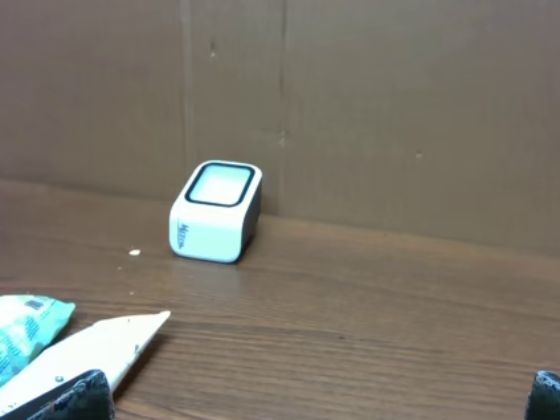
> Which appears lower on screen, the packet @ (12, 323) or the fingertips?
the fingertips
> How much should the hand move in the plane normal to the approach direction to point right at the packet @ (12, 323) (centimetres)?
24.0 centimetres to the left and 13.0 centimetres down
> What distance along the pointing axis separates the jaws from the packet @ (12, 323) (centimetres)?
20.2 centimetres
